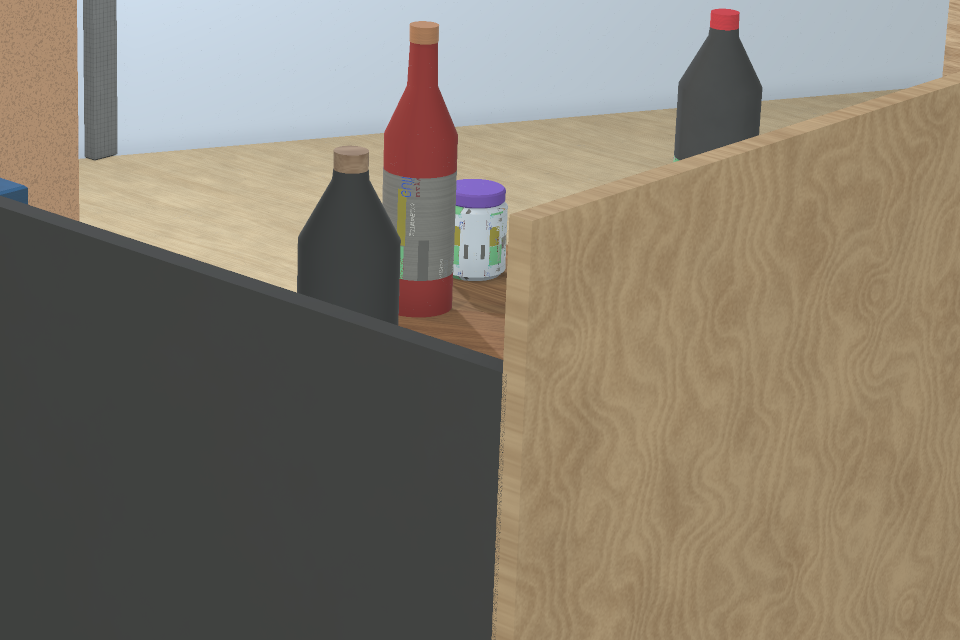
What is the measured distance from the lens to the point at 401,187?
286.3 centimetres

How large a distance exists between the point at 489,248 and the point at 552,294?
1.090 m

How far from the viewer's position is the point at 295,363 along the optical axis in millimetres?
2077

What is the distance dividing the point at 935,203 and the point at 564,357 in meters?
0.487

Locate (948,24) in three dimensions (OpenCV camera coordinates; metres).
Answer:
(0.641, -0.404, 3.841)

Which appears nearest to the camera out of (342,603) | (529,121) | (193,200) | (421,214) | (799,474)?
(342,603)

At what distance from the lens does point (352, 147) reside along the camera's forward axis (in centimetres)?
238.0

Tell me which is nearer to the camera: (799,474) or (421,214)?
(799,474)

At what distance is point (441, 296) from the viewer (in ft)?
9.543

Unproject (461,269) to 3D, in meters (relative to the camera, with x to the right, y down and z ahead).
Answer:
(-0.020, -0.054, 3.024)

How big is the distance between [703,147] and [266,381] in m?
0.934

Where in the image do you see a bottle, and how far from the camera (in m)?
(422,181), 2.856 m

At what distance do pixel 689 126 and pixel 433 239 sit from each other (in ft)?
0.965

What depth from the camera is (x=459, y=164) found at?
5671 millimetres

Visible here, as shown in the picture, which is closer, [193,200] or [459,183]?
[459,183]

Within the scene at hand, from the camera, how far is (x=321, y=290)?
2.372 meters

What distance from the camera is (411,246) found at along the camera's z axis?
2880 millimetres

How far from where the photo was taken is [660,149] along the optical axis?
5830 millimetres
